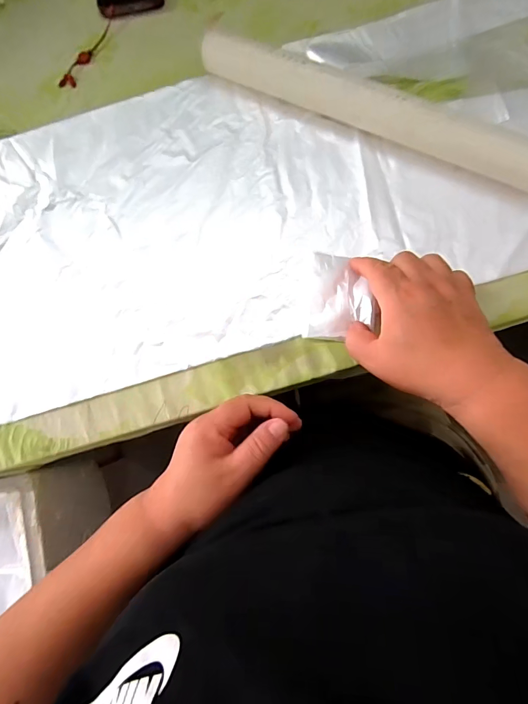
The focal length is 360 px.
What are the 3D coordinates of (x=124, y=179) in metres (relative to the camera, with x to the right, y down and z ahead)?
(-0.149, -0.184, 0.390)

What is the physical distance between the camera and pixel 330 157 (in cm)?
37.4

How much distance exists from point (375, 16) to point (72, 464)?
0.655 m

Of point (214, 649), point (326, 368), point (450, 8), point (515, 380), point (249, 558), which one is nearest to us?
point (214, 649)

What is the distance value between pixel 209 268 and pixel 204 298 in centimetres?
3.2

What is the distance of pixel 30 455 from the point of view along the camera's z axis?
36.7 cm

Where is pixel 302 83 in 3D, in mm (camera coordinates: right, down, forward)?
(38, -267, 362)

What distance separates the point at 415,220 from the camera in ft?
1.174

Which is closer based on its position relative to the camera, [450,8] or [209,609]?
[209,609]

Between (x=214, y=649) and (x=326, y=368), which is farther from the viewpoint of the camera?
(x=326, y=368)

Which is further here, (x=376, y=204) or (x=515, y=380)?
(x=376, y=204)

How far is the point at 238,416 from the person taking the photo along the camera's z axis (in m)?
0.296

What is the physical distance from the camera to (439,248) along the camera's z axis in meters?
0.349

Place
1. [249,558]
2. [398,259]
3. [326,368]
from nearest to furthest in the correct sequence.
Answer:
[249,558] → [398,259] → [326,368]

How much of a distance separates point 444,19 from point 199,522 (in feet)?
1.779

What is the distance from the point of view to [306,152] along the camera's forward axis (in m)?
0.378

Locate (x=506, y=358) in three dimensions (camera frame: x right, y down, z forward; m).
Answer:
(0.172, 0.005, 0.259)

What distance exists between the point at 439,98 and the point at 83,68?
1.278ft

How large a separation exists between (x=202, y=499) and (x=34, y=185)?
14.98 inches

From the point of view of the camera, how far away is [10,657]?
0.776 ft

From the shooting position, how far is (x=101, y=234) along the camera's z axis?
0.386m

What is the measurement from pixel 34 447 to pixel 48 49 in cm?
45.4

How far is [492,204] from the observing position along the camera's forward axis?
0.353 m
